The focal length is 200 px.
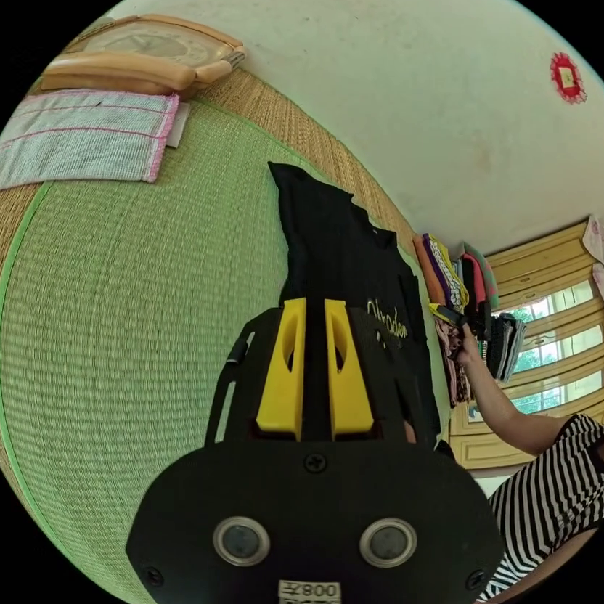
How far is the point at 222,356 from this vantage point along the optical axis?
19.0 cm

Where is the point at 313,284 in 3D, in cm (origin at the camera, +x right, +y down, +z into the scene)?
(1.8, -2.5, 30.0)

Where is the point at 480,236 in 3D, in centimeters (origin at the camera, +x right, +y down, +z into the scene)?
(137.9, -52.9, 116.5)

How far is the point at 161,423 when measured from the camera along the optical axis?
0.424 feet

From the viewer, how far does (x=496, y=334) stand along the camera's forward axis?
1033 millimetres

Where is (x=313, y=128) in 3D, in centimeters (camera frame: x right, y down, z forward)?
(2.9, -54.0, 50.3)

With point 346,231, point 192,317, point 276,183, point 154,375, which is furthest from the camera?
point 346,231

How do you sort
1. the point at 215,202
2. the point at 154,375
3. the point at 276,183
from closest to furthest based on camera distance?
the point at 154,375, the point at 215,202, the point at 276,183

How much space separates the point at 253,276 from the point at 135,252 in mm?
135

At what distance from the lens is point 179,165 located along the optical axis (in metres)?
0.197

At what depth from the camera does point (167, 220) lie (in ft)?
0.587

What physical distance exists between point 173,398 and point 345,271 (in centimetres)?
33.9

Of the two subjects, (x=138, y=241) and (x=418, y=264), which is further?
(x=418, y=264)

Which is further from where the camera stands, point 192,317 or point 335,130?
point 335,130

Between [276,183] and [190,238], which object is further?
[276,183]

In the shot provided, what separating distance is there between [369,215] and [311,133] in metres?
0.309

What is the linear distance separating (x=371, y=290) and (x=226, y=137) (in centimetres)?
42.0

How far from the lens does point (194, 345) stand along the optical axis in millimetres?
173

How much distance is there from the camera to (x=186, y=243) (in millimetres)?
190

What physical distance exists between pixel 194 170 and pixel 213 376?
0.813 ft

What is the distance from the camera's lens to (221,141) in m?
0.250

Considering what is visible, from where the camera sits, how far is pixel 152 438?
11.9cm

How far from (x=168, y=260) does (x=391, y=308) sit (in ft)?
1.684
